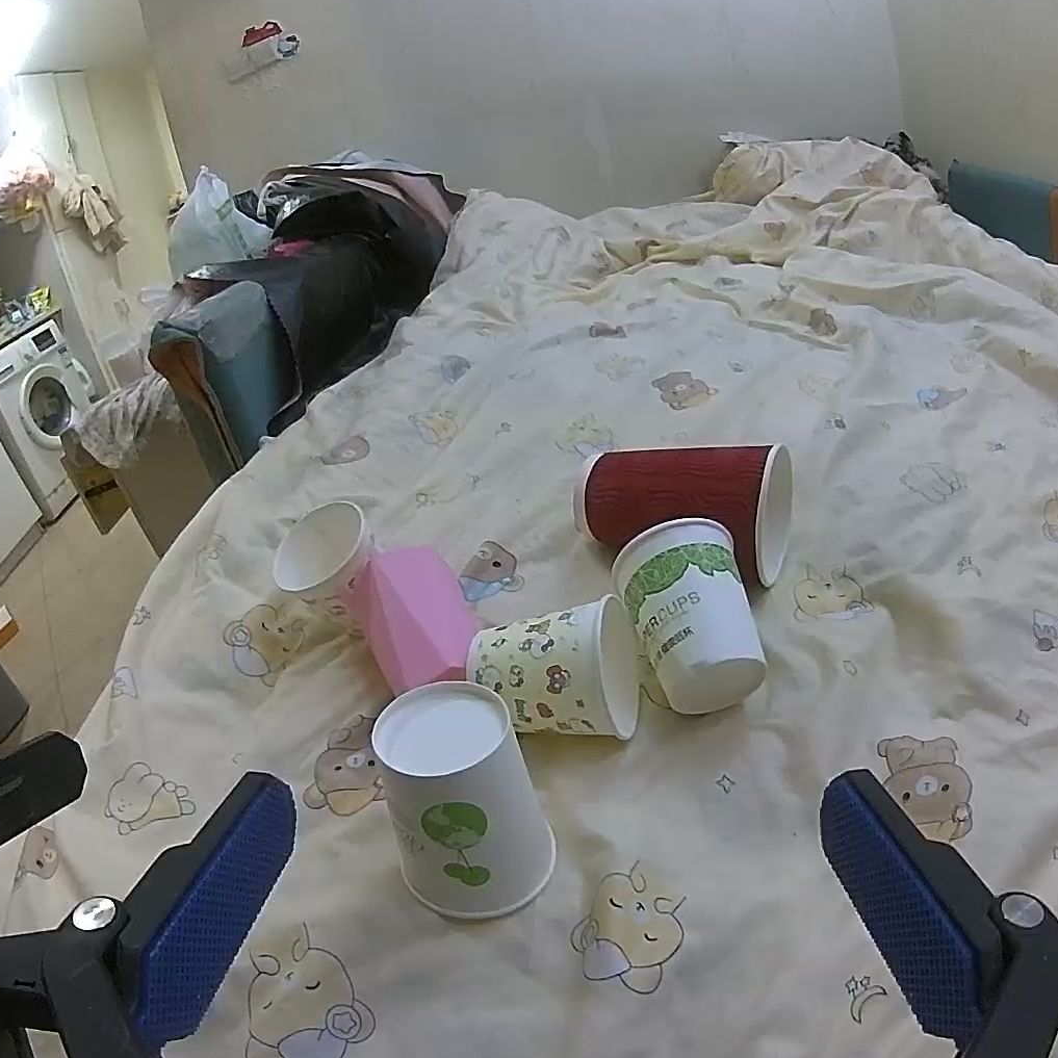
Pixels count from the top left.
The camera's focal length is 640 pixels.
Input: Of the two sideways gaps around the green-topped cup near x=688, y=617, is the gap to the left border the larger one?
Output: yes
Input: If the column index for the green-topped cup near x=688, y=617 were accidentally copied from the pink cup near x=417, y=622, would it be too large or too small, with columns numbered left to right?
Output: too small
